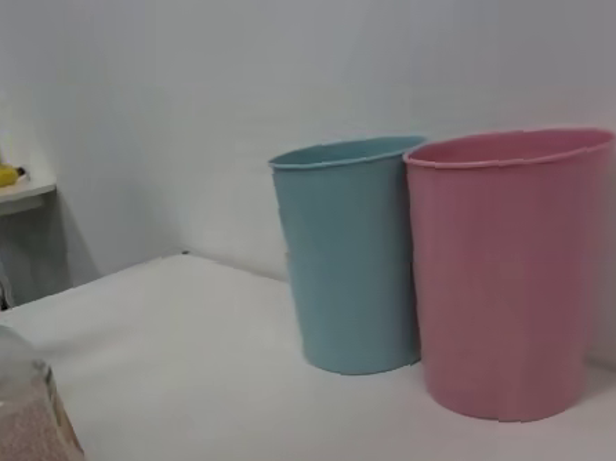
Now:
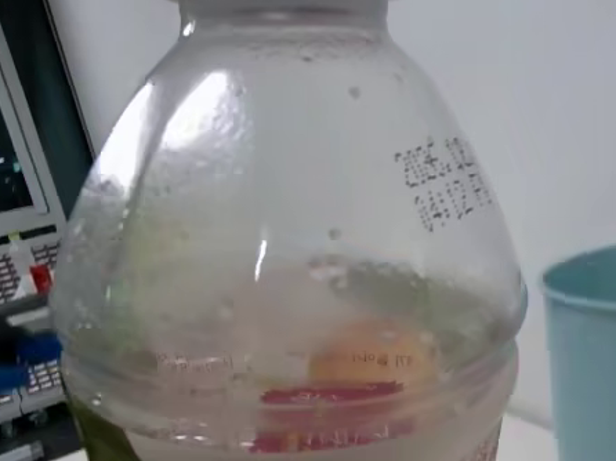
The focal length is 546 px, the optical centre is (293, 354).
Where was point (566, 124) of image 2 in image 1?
[306, 63]
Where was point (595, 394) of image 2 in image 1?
[292, 220]
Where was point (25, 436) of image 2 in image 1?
out of view
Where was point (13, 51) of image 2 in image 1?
out of view
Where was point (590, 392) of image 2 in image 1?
[289, 220]
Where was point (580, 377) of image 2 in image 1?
[285, 212]
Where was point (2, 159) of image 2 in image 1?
out of view
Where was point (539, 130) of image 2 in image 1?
[291, 66]
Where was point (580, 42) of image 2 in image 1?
[308, 5]
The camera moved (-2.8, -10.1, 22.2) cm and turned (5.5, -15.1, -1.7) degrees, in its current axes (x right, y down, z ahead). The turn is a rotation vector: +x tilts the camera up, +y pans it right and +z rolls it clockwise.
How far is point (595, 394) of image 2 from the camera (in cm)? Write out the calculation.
Match in image 1: (292, 220)
Lens distortion: small
Corrected for the turn = (292, 220) rotated by (-5.5, 15.1, 1.7) degrees = (441, 273)
Disparity in x = 441 - 595 = -154 px
Pixels from centre = 441 - 293 = 148 px
Depth = (focal length · move right - pixels from centre · move ahead) / disparity = (546 · (-2.8) - 148 · 22.2) / (-154) = (-1528.8 - 3285.6) / (-154) = -4814.4 / (-154) = 31.3 cm
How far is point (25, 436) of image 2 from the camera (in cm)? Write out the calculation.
Match in image 1: out of view, so can't triangulate
Depth by eye ≈ 320.4 cm
